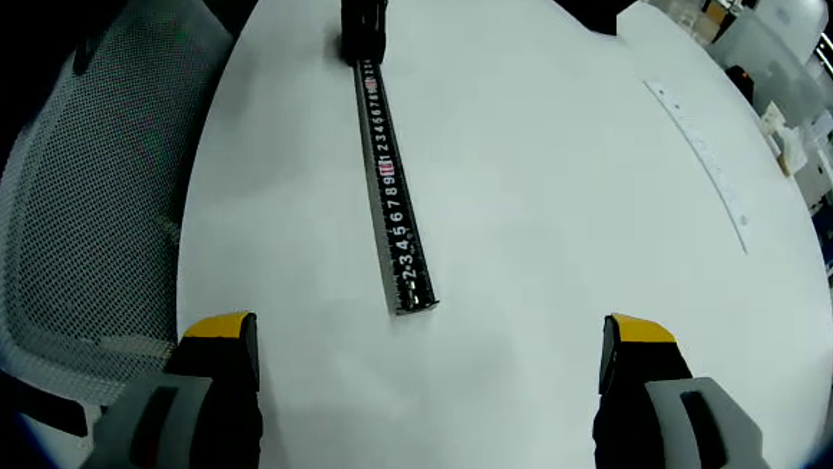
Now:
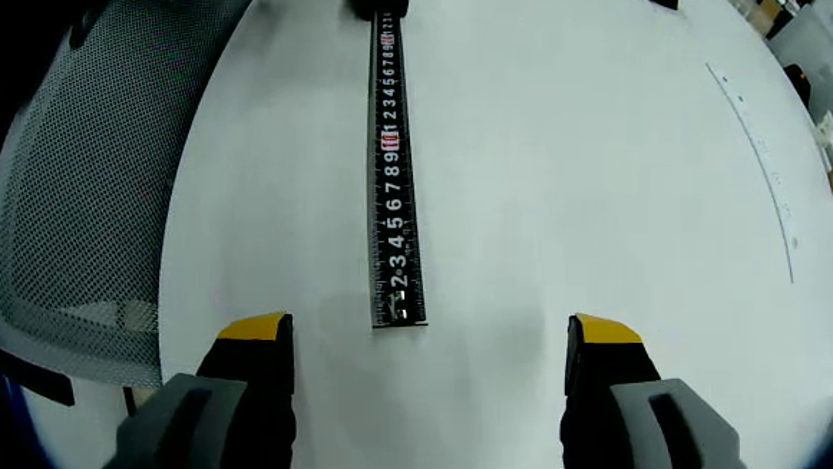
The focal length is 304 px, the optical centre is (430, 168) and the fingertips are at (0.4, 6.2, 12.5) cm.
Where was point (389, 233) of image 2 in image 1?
[396, 238]
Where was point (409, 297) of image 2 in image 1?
[419, 286]
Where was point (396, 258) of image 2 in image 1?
[404, 257]
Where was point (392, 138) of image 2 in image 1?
[387, 166]
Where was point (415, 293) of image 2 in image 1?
[424, 281]
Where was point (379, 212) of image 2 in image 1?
[386, 223]
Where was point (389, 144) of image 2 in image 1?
[386, 170]
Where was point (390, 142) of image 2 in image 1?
[387, 169]
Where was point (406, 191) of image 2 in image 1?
[405, 206]
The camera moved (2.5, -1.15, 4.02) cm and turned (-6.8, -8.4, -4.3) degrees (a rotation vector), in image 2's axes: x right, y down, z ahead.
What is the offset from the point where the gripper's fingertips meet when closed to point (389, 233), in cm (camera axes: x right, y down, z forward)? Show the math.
Match in image 1: (396, 238)
Lens distortion: small
Corrected for the turn = (396, 238) rotated by (6.8, 8.4, 4.3) degrees = (437, 199)
Parallax in x = 437 - 389 = 48 px
Pixels from centre = 437 - 430 = 7 px
Depth = (focal length * move right - pixels from centre * move ahead) / parallax = (304 * 2.5 - 7 * 4.02) / 48 = (760 - 28.14) / 48 = 731.86 / 48 = 15.2 cm
Right of the camera = (x - centre x) * depth / focal length = (389 - 430) * 15.2 / 304 = -2.0 cm
Down from the camera = (y - centre y) * depth / focal length = (233 - 168) * 15.2 / 304 = 3.2 cm
From the fingertips = (right, down, depth) - fingertips = (-2.0, 3.2, 15.2) - (0.4, 6.2, 12.5) = (-2.4, -3.0, 2.7) cm
Between the fingers? no
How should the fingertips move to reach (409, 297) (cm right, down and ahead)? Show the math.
Match in image 1: (419, 286)
Lens distortion: small
Corrected for the turn = (419, 286) rotated by (6.8, 8.4, 4.3) degrees = (456, 247)
Parallax in y = 247 - 297 = -50 px
Pixels from centre = 247 - 168 = 79 px
Depth = (focal length * move down - pixels from centre * move ahead) / parallax = (304 * (-1.15) - 79 * 4.02) / (-50) = (-349.6 - 317.58) / (-50) = -667.18 / (-50) = 13.3 cm
Right of the camera ≈ -1.0 cm
Down from the camera ≈ 6.1 cm
From the fingertips = (right, down, depth) - fingertips = (-1.0, 6.1, 13.3) - (0.4, 6.2, 12.5) = (-1.4, -0.1, 0.8) cm
Between the fingers? maybe
